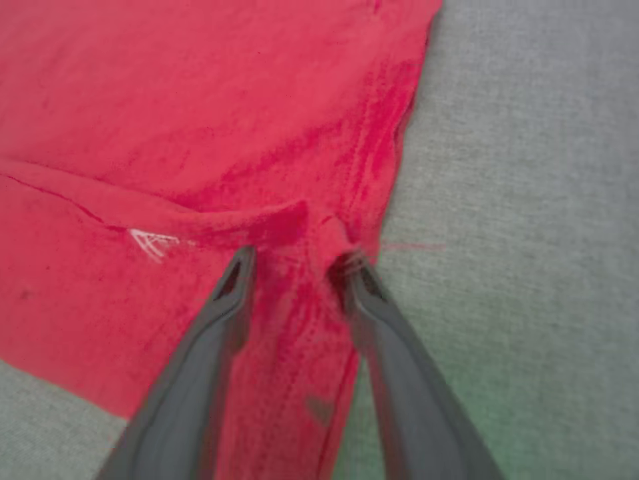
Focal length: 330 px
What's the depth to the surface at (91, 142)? Approx. 14.5 cm
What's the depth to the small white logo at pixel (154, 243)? Approx. 12.2 cm
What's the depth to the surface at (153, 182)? Approx. 13.2 cm
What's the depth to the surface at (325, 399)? Approx. 10.1 cm
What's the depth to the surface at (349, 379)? Approx. 10.2 cm
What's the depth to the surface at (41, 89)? Approx. 16.3 cm
